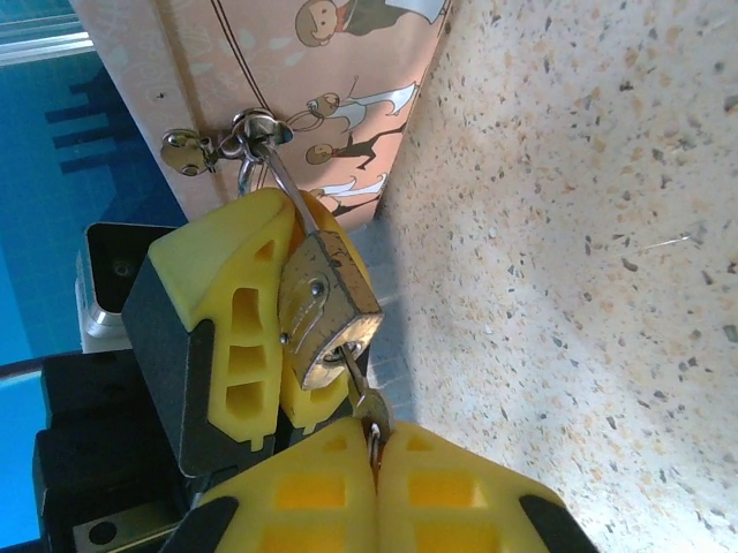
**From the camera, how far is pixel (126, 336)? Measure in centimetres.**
Depth: 17.4 cm.

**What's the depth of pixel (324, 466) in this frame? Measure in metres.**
It's roughly 0.073 m from the lens.

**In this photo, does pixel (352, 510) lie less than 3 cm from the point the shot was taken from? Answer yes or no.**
No.

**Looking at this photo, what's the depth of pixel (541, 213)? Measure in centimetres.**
Approximately 11.9 cm.

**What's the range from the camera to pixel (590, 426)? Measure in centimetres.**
Depth: 12.6 cm.

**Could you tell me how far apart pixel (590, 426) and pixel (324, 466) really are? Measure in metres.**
Around 0.088 m, point to point.

